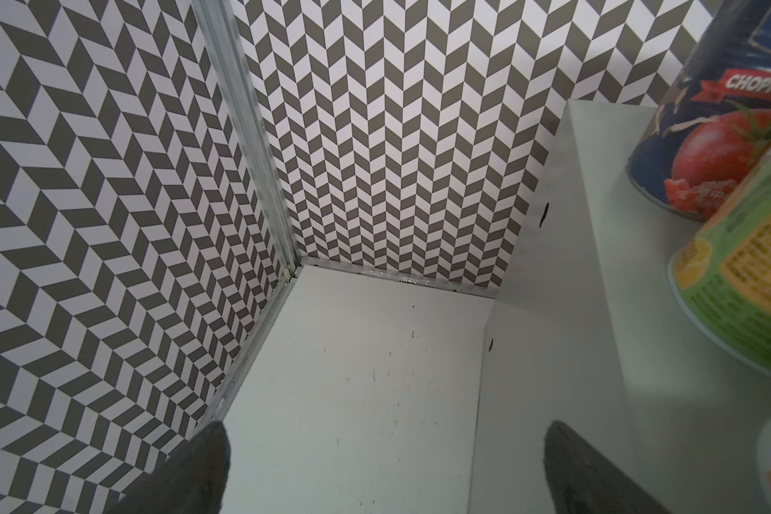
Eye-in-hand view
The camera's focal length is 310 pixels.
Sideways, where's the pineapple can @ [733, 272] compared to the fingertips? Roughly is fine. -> 14 cm right
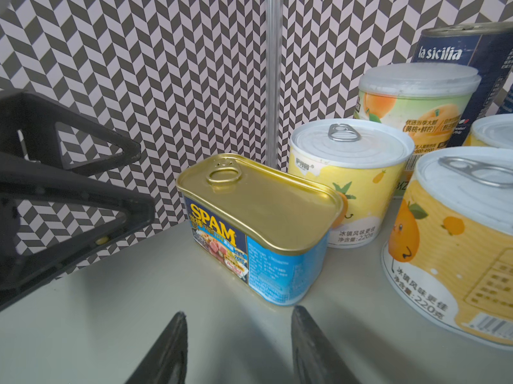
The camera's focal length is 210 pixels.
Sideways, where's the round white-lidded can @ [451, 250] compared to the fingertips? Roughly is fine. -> 10 cm right
